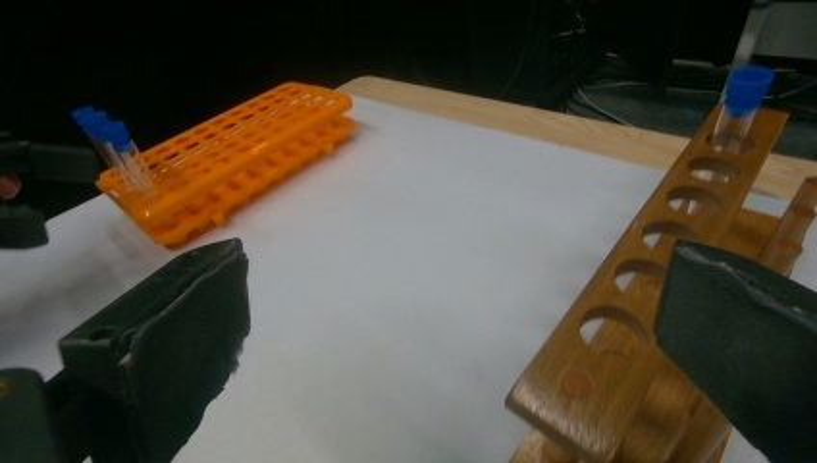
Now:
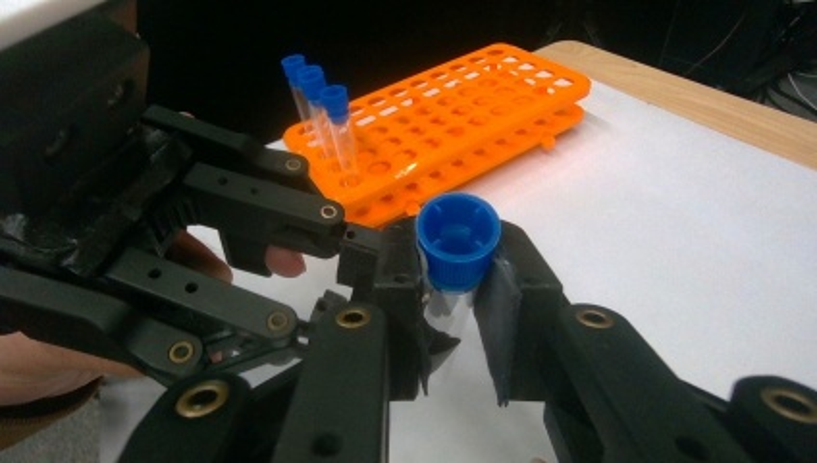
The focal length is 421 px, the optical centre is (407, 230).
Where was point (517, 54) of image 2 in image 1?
[300, 88]
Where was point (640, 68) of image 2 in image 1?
[413, 88]
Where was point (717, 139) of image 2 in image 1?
[451, 125]
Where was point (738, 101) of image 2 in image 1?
[476, 100]
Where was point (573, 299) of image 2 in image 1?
[340, 249]
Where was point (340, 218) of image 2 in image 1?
moved
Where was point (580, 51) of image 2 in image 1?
[372, 82]
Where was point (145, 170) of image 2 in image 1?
out of view
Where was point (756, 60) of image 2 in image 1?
[548, 80]
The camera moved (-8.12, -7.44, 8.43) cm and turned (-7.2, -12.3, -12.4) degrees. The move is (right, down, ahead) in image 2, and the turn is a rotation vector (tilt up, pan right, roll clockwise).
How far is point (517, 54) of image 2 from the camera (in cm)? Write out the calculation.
Same point in image 1: (300, 88)
Lens distortion: small
Without the rotation = (300, 88) rotated by (7.2, 12.3, 12.4) degrees = (428, 20)
Parallax in x = 428 - 517 = -89 px
Pixels from centre = 428 - 407 = 21 px
Depth = (focal length * move right - pixels from centre * move ahead) / parallax = (421 * (-8.12) - 21 * 8.43) / (-89) = (-3418.52 - 177.03) / (-89) = -3595.55 / (-89) = 40.4 cm
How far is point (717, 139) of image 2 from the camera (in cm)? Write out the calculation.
Same point in image 1: (451, 125)
Lens distortion: small
Without the rotation = (451, 125) rotated by (7.2, 12.3, 12.4) degrees = (579, 83)
Parallax in x = 579 - 717 = -138 px
Pixels from centre = 579 - 407 = 172 px
Depth = (focal length * move right - pixels from centre * move ahead) / parallax = (421 * (-8.12) - 172 * 8.43) / (-138) = (-3418.52 - 1449.96) / (-138) = -4868.48 / (-138) = 35.3 cm
